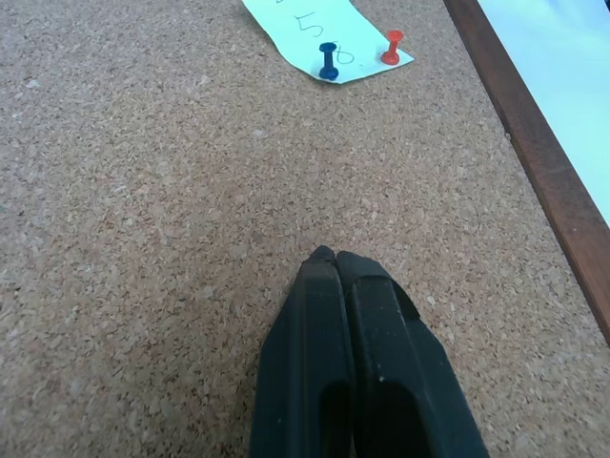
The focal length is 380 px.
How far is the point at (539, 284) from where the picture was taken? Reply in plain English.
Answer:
It's 108 millimeters away.
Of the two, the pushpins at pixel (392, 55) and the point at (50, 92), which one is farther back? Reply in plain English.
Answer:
The pushpins at pixel (392, 55) is deeper.
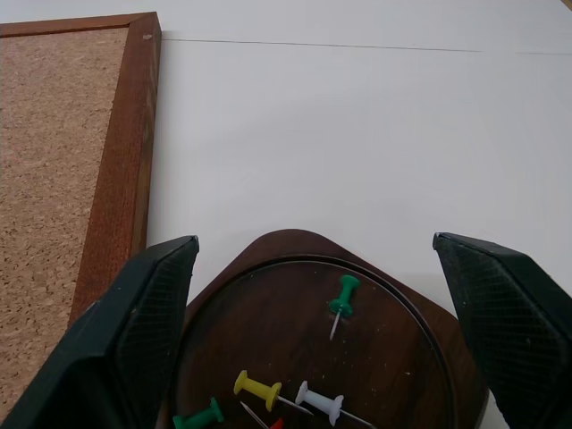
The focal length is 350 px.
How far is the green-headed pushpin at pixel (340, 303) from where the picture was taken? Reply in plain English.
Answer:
It's 127 millimeters away.
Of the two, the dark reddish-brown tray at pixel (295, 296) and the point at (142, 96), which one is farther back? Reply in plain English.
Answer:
The point at (142, 96) is deeper.
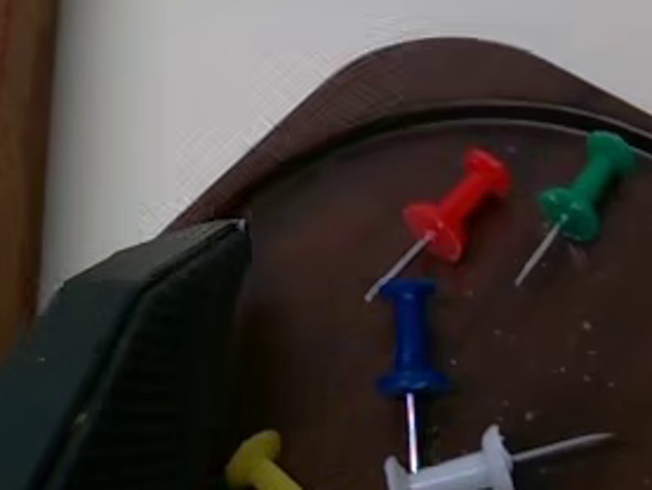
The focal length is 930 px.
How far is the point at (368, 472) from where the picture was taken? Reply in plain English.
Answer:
It's 105 millimeters away.
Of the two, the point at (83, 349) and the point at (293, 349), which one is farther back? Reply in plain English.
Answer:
The point at (293, 349) is deeper.
